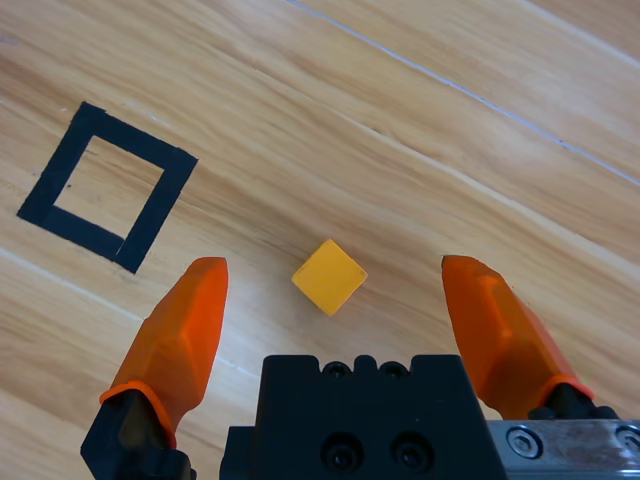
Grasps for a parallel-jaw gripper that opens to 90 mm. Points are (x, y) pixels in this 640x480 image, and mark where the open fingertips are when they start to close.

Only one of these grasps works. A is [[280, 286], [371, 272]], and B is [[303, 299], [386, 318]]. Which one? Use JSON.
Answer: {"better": "A", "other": "finger_hits_object"}

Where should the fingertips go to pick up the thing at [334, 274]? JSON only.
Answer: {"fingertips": [[297, 250], [355, 304]]}

